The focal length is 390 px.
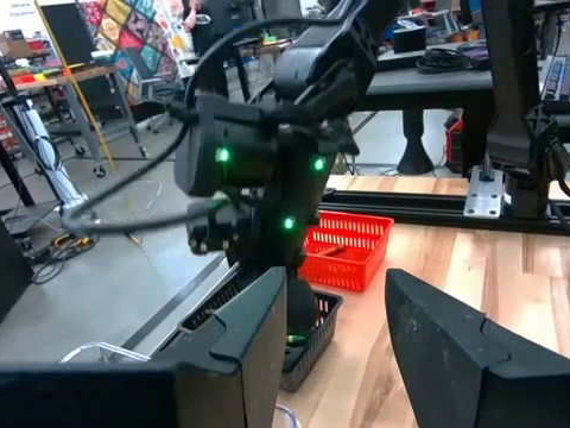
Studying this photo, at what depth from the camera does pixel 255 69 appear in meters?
5.080

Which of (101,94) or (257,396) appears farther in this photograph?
(101,94)

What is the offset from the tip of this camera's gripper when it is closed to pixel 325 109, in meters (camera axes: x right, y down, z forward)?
(0.016, -0.098, 0.181)

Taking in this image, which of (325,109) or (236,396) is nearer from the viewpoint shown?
(236,396)

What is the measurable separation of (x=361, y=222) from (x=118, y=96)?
4.629 m

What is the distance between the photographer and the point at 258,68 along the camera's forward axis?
5.070 meters

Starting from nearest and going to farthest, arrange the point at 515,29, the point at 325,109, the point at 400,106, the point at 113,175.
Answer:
1. the point at 325,109
2. the point at 515,29
3. the point at 400,106
4. the point at 113,175

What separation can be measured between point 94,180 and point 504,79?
4081 mm

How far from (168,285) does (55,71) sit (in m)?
2.691

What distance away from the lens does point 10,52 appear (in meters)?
4.501

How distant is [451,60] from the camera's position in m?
0.906

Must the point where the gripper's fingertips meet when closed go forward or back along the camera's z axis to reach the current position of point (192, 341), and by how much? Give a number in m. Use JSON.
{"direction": "back", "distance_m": 0.044}

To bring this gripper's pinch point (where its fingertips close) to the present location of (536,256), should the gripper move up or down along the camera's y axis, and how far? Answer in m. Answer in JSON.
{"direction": "down", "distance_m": 0.036}

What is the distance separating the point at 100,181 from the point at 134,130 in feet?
3.264

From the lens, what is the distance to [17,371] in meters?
0.036

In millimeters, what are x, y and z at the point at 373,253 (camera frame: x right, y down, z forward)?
(115, 52, 493)

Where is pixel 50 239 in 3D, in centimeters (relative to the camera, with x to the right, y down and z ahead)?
(-169.5, 18.5, 284.5)

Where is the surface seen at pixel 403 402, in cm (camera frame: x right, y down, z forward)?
(11.1, 17.7, 35.3)

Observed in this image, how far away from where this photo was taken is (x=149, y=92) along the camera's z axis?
16.837 feet

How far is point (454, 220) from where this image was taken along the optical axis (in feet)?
1.914

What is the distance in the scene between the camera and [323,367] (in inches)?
15.98

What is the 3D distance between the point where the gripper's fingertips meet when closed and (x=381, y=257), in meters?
0.445

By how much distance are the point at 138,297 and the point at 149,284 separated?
0.113 metres

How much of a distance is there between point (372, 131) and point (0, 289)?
3.079m

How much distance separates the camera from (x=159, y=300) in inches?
79.42

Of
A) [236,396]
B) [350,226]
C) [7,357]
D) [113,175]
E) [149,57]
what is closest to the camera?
[236,396]

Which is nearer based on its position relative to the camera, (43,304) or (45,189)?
(43,304)
